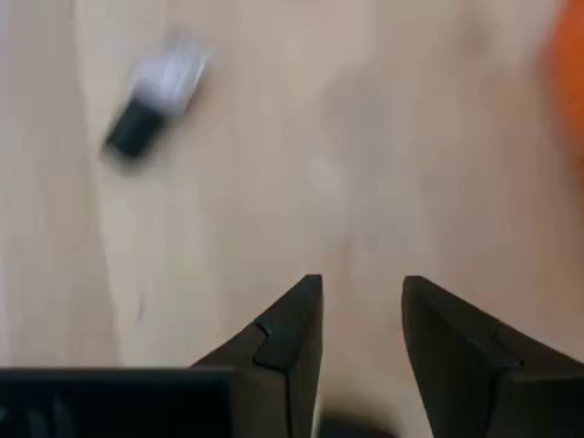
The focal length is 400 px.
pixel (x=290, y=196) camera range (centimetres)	16
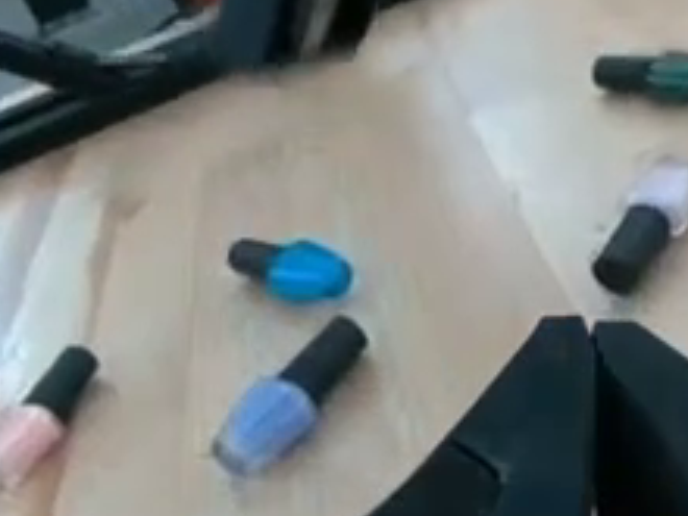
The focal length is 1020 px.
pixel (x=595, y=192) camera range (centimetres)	39
